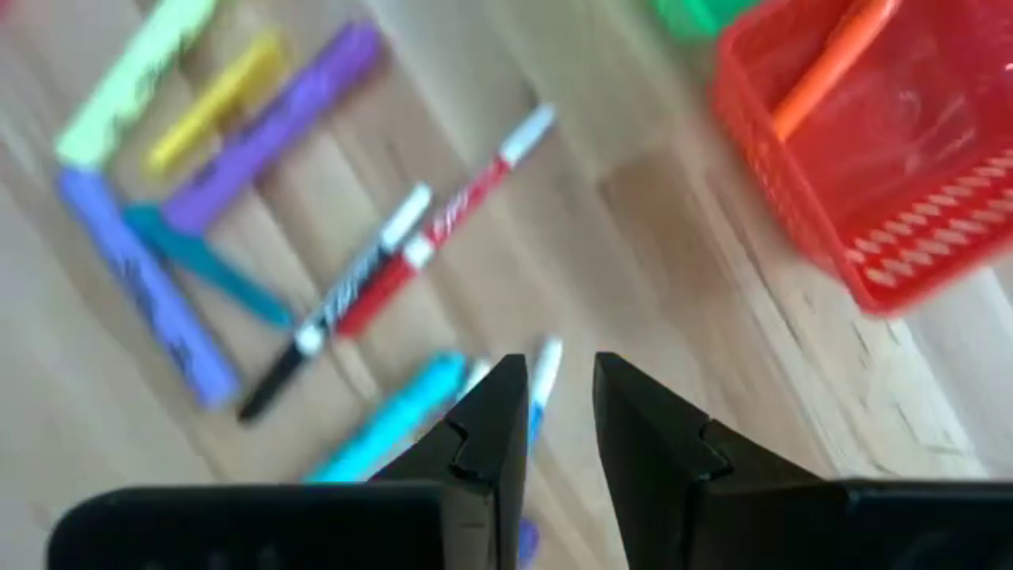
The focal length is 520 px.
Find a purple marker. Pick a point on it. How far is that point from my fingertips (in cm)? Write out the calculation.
Where the fingertips would meet: pixel (565, 375), depth ≈ 10.9 cm
Purple marker: pixel (345, 60), depth ≈ 21.5 cm
Ahead = object depth - fingertip depth = 21.5 - 10.9 = 10.6 cm
Right of the fingertips ≈ -8.2 cm
Down from the fingertips ≈ -11.3 cm
Total distance = √(ahead² + right² + down²) = √(10.6² + (-8.2)² + (-11.3)²) = 17.5 cm
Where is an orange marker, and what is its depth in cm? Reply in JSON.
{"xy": [839, 62], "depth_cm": 20.8}
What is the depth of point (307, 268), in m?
0.24
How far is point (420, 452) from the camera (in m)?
0.07
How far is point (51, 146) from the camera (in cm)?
23.6
